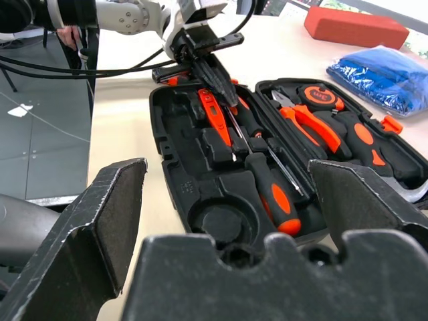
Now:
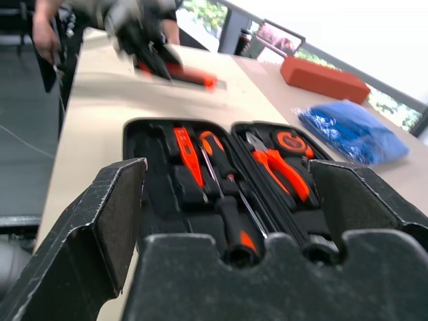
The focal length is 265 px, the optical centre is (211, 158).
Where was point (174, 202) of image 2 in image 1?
[205, 162]
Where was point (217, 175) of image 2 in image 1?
[245, 134]
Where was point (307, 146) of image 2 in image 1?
[337, 98]
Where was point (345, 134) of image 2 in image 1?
[379, 82]
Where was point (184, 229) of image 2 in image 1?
[217, 185]
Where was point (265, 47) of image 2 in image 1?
[287, 2]
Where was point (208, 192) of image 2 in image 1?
[236, 150]
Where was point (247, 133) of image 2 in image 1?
[273, 91]
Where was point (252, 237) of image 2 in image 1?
[284, 189]
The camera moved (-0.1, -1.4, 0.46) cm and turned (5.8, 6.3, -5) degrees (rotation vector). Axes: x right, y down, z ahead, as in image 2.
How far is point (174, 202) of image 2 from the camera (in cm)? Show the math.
Same point in image 1: (205, 162)
Lens distortion: small
Corrected for the turn = (205, 162) rotated by (-5.8, -6.3, 5) degrees = (174, 187)
Disparity in y = 187 − 202 = -15 px
Pixels from centre = 187 − 158 = 29 px
Depth = (focal length × move down − pixels from centre × move ahead) ÷ disparity = (265 × (-1.4) − 29 × 0.46) ÷ (-15) = (-371 − 13.34) ÷ (-15) = -384.34 ÷ (-15) = 25.6 cm
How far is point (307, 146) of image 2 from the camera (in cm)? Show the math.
Same point in image 1: (337, 98)
Lens distortion: small
Corrected for the turn = (337, 98) rotated by (-5.8, -6.3, 5) degrees = (305, 137)
Disparity in y = 137 − 146 = -9 px, too small to triangulate
Depth ≈ 39.4 cm
